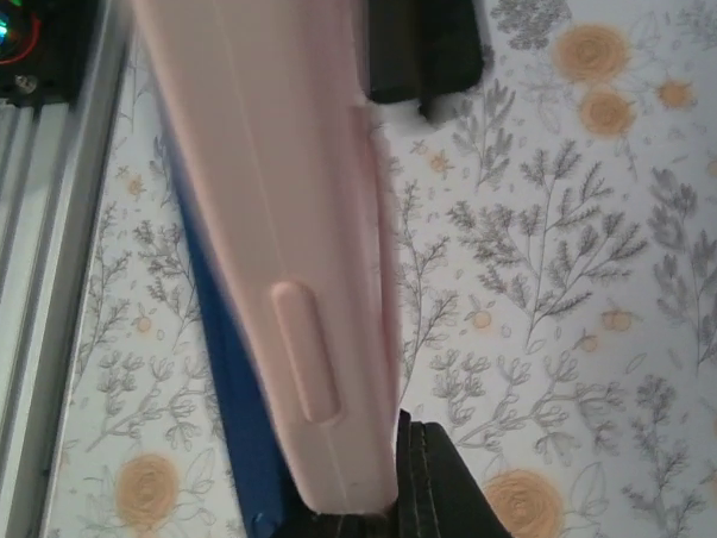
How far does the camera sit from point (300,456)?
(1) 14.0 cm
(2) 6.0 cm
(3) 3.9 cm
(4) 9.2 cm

2

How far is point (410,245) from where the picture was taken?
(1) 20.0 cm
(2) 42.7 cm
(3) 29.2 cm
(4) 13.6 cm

3

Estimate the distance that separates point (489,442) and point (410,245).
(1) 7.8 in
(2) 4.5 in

2

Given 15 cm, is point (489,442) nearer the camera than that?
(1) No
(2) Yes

1

